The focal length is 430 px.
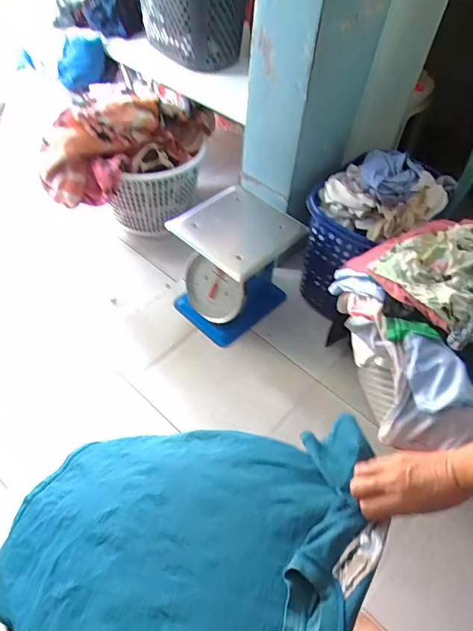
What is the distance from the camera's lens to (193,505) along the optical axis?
0.546m

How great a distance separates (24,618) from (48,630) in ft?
0.169

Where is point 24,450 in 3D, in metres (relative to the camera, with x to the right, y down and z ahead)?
(-0.550, 0.350, 1.109)

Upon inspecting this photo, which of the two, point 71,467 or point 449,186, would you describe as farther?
point 449,186

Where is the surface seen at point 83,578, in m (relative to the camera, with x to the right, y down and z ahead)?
(-0.184, 0.317, 0.515)

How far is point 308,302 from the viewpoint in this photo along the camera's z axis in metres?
1.429

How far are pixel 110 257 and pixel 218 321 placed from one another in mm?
541

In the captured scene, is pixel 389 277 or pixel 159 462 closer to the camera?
pixel 159 462

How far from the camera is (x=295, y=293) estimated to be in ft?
4.826

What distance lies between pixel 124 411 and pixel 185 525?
69.6 cm

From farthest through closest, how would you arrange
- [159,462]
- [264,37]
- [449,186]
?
[449,186]
[264,37]
[159,462]

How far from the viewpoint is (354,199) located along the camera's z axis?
1.148 meters

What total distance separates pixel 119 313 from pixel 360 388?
0.833 m

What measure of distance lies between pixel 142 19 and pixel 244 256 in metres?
1.098

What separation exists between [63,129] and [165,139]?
32.9cm

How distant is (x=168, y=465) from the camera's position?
0.603 m

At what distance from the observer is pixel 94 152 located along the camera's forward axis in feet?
4.508

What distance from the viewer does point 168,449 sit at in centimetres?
64.3

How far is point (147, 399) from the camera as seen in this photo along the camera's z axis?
1.204m

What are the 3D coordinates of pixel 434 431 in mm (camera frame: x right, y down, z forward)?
(393, 230, 847)

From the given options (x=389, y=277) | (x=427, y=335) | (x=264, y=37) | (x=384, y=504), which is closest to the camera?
(x=384, y=504)

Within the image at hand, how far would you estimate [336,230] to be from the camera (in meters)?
1.149

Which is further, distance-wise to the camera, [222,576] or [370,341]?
[370,341]
